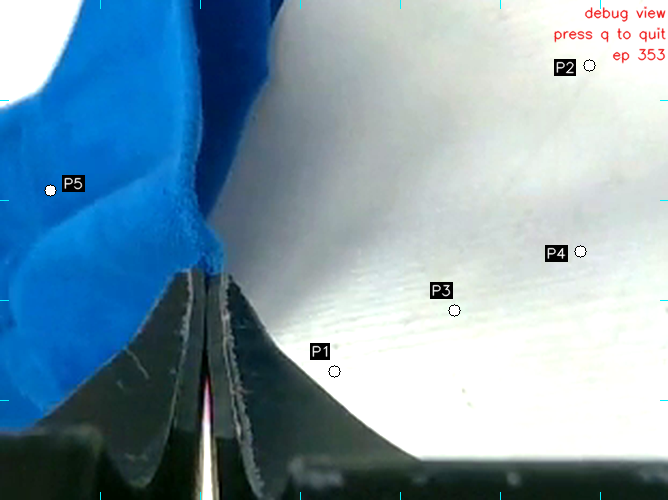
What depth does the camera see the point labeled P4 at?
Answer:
10.0 inches.
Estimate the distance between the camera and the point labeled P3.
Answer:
10.8 inches.
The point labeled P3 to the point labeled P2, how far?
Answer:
3.3 inches.
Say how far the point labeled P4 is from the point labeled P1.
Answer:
3.7 inches.
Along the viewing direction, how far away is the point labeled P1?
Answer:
11.8 inches.
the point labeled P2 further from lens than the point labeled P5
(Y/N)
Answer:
N.
